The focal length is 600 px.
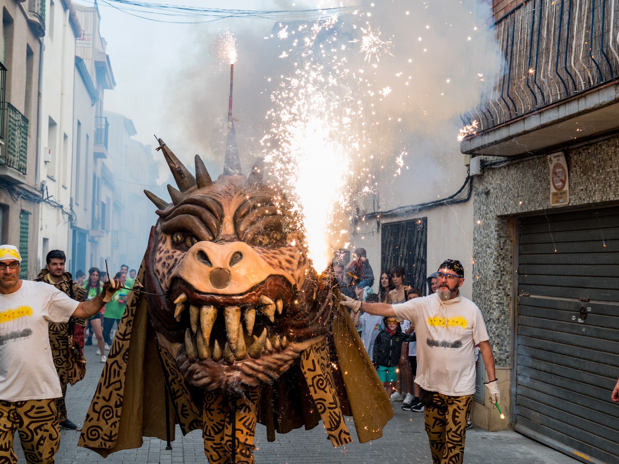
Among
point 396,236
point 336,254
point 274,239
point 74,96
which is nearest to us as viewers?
point 274,239

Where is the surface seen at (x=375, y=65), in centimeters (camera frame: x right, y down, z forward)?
(65, -163, 584)

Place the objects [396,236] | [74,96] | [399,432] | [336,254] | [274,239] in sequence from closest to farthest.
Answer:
1. [274,239]
2. [336,254]
3. [399,432]
4. [396,236]
5. [74,96]

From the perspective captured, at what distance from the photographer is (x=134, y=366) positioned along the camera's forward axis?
12.5 ft

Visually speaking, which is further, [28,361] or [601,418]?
[601,418]

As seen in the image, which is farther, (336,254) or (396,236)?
(396,236)

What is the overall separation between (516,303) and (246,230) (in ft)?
14.5

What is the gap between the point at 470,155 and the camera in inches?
282

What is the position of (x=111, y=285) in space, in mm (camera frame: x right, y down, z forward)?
(-1139, 306, 3406)

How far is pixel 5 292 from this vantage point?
3694 millimetres

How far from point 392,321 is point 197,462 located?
2253mm

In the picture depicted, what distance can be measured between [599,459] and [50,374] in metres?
4.69

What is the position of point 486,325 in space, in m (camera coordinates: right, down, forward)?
(2.01, 1.06, 6.79)

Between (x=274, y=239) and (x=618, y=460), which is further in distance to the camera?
(x=618, y=460)

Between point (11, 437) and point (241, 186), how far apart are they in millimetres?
2044

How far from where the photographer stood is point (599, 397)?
5.43 meters

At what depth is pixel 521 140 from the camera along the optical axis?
5732 mm

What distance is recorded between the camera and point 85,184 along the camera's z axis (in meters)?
21.8

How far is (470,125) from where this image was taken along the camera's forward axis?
6539mm

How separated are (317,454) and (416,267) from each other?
3.75 m

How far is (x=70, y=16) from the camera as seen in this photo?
1710cm

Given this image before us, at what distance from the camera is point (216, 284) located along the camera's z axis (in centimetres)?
283

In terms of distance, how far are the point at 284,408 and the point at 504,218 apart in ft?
12.1
